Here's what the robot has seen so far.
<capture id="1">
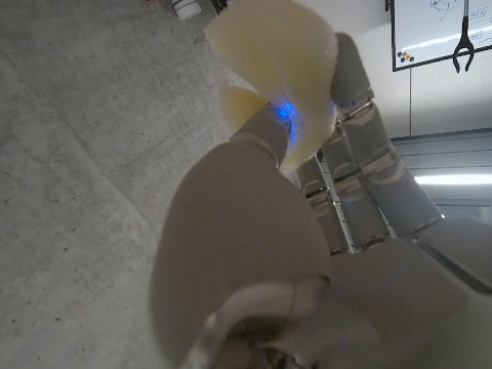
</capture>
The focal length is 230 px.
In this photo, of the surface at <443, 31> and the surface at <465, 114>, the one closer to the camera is the surface at <443, 31>.
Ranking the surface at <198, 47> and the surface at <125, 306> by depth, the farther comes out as the surface at <198, 47>.
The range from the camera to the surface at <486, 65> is 57.4 inches.
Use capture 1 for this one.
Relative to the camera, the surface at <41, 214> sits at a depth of 27.6 inches.
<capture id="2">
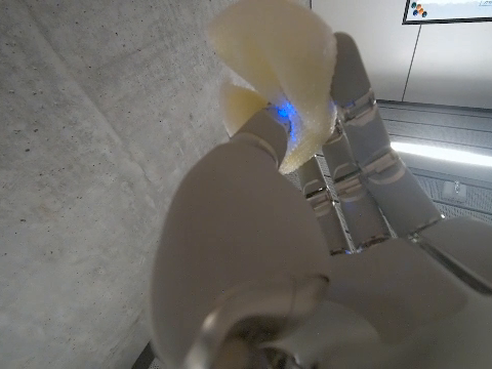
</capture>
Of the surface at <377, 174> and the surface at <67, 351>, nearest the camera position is the surface at <377, 174>.
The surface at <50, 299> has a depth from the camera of 31.3 inches.
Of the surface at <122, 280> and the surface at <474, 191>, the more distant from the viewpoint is the surface at <474, 191>.
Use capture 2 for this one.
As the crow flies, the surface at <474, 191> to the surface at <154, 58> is 73.8 inches.
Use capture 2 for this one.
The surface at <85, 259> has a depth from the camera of 33.9 inches.
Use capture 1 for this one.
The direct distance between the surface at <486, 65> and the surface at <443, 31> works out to 18.7 inches.
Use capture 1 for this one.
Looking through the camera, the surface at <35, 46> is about 28.6 inches away.
